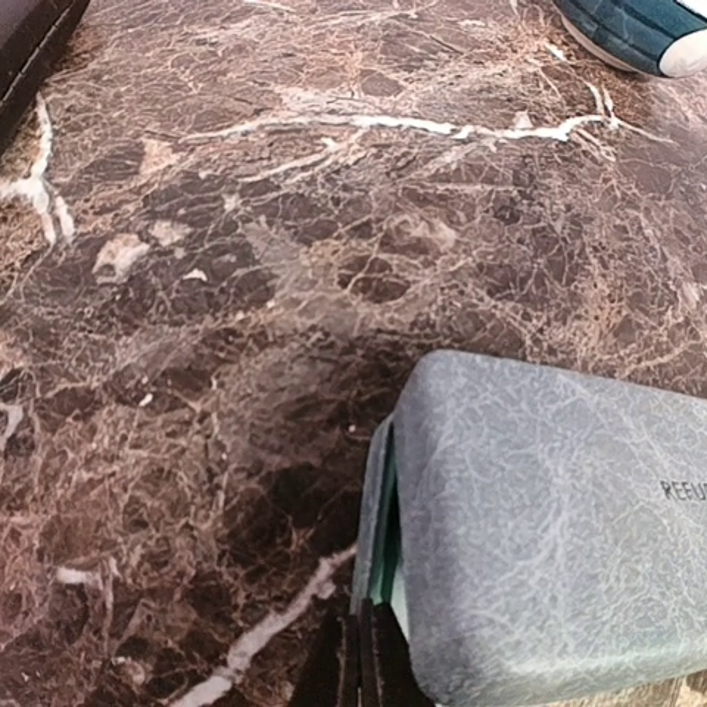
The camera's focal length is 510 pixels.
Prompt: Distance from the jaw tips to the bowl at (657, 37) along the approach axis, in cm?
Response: Close to 15.3 centimeters.

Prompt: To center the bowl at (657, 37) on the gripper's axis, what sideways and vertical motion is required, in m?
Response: Move 0.139 meters to the right and 0.151 meters up.

